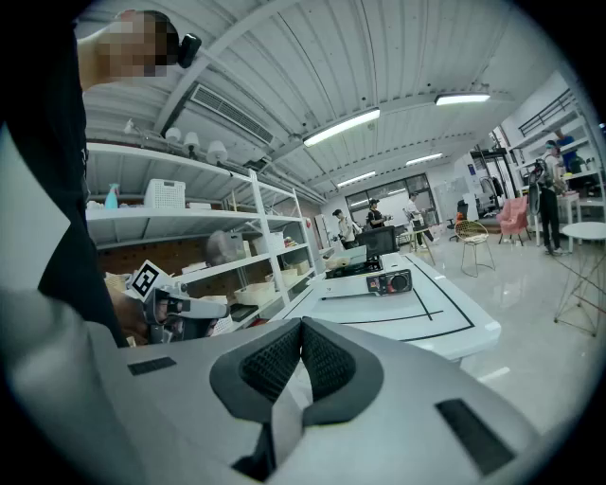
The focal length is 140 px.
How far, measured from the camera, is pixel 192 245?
1304 mm

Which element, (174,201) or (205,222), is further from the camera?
(205,222)

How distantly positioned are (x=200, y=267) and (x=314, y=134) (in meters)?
2.22

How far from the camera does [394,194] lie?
4.59m

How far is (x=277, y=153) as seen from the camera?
2.43 meters

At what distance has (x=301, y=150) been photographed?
2684 mm

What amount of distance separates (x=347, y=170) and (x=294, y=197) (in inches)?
100.53

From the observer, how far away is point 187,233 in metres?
1.18

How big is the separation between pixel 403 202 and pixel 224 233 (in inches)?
222.96

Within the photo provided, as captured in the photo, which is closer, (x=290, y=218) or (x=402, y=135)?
(x=290, y=218)

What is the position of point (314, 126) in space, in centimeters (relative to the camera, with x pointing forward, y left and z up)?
(205.5, -18.3, 203.0)

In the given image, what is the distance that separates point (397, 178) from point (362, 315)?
579.0 centimetres

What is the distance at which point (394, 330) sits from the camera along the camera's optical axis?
0.866 ft

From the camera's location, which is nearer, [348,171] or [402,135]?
[402,135]

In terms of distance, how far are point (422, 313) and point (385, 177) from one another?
18.828 ft

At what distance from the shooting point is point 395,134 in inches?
99.03

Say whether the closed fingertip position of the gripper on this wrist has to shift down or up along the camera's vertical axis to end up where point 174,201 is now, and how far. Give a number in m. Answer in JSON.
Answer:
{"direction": "up", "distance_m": 0.339}

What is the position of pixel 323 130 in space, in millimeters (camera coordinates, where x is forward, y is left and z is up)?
(1768, -281, 1675)

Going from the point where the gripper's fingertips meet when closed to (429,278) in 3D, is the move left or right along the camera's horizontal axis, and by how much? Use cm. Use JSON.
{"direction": "right", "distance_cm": 45.8}

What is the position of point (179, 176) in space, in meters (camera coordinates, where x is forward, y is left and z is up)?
(0.909, 1.049, 0.568)

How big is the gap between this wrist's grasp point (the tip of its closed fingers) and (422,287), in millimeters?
484

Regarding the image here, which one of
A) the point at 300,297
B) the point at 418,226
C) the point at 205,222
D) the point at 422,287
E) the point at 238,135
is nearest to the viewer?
the point at 422,287

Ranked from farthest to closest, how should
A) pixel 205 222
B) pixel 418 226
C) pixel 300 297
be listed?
1. pixel 418 226
2. pixel 205 222
3. pixel 300 297

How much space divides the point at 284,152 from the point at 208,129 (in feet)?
4.69

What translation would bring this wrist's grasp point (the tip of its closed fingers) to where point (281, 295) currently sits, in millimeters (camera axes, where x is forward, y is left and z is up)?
(1323, 227, -478)

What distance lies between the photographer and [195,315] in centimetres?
18.1

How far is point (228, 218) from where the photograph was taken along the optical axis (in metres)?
1.15
